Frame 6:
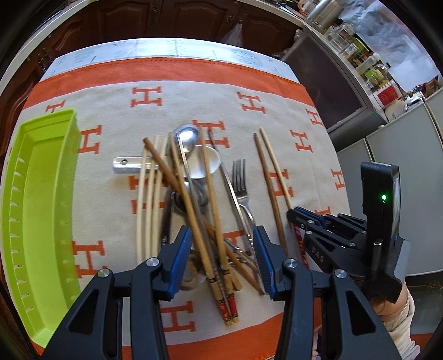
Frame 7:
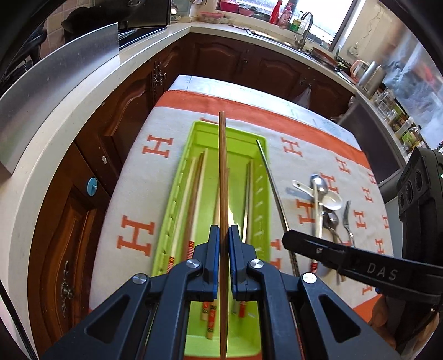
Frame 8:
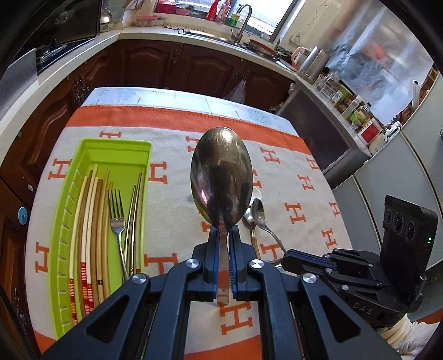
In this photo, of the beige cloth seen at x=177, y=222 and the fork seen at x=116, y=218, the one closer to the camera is the fork.
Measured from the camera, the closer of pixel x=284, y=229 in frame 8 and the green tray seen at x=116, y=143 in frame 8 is the green tray seen at x=116, y=143 in frame 8.
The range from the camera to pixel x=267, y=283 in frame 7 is 2.5 inches.
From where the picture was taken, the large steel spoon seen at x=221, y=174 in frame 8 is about 3.9 inches away.
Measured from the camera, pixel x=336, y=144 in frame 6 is 24.2 inches away.
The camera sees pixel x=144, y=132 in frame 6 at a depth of 7.7 inches.
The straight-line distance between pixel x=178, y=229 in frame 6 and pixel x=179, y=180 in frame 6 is 2.1 inches.
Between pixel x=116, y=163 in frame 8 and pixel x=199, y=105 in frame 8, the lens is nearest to pixel x=116, y=163 in frame 8.
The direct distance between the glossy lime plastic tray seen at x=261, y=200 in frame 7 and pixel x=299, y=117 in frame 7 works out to 13.6 inches.
